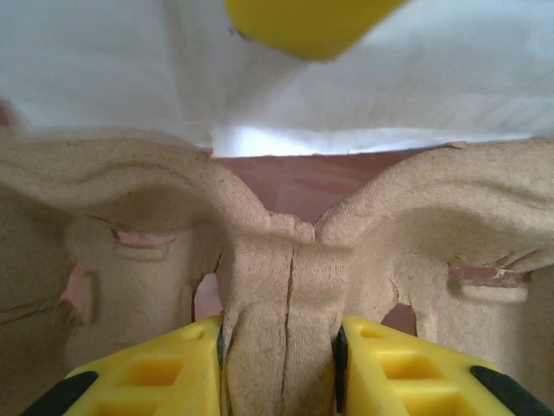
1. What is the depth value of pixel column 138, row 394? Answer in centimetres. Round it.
6 cm.
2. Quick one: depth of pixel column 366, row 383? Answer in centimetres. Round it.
6 cm.
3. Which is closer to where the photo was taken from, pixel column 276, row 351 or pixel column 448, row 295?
Pixel column 276, row 351.
